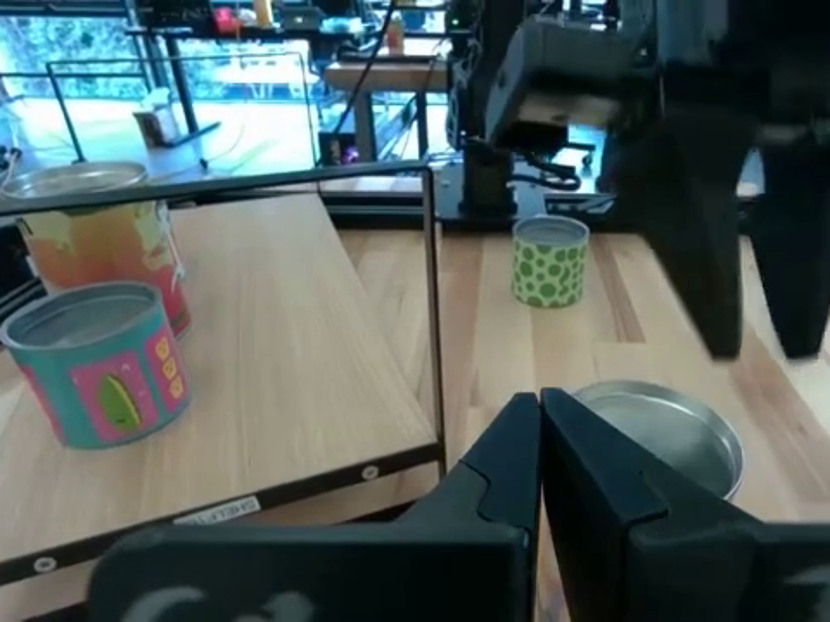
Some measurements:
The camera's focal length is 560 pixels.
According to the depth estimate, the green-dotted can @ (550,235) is 469 mm from the camera.
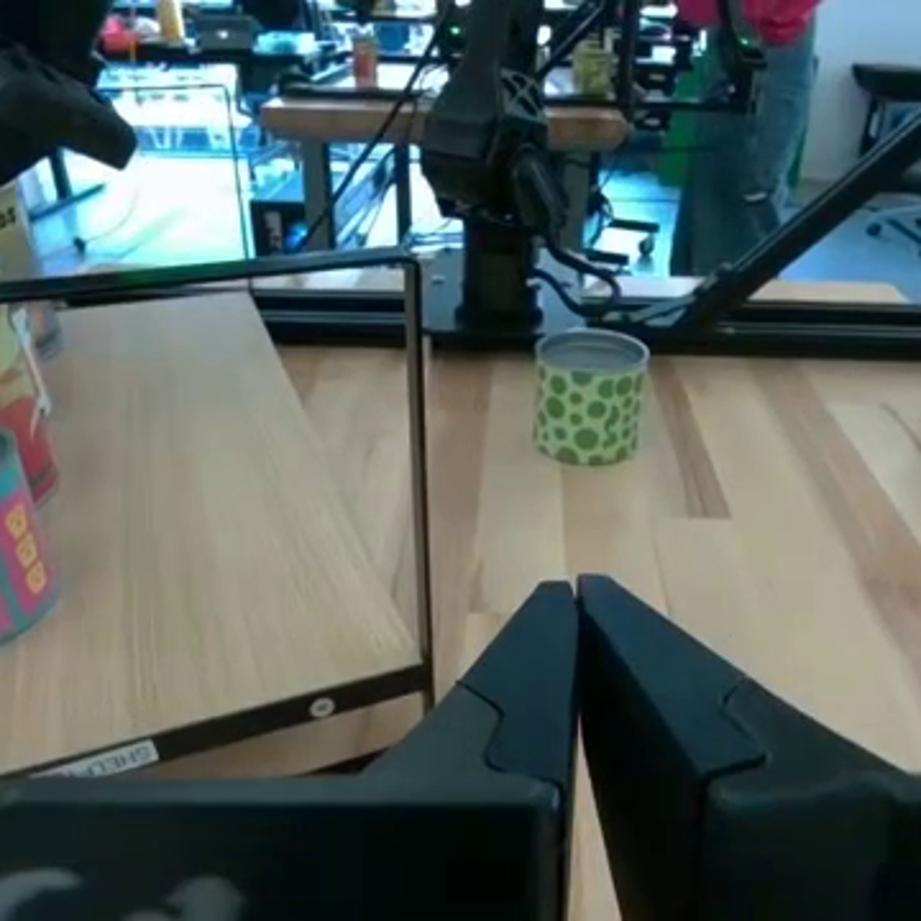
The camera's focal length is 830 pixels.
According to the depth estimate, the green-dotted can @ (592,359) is 476 mm from the camera.
